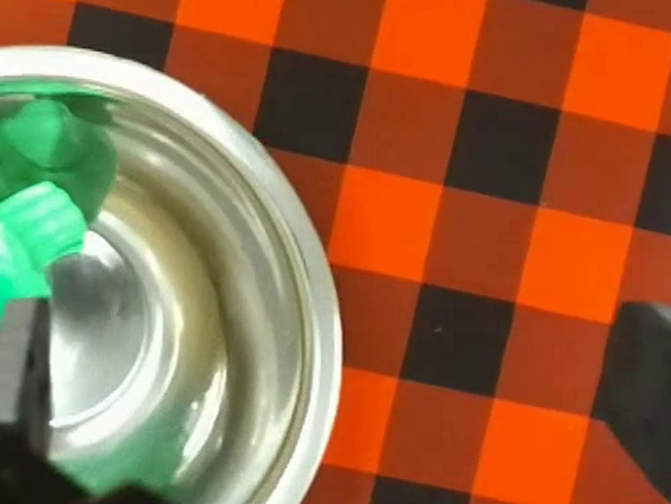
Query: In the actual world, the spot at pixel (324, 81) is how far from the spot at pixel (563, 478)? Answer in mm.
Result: It comes to 190 mm.
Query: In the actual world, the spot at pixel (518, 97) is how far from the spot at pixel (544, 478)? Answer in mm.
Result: It comes to 156 mm.
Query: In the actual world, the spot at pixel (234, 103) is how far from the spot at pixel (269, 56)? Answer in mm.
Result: It comes to 24 mm.
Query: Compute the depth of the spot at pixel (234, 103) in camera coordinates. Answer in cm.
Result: About 40.8 cm from the camera.
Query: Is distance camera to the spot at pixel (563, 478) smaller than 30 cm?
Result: No.
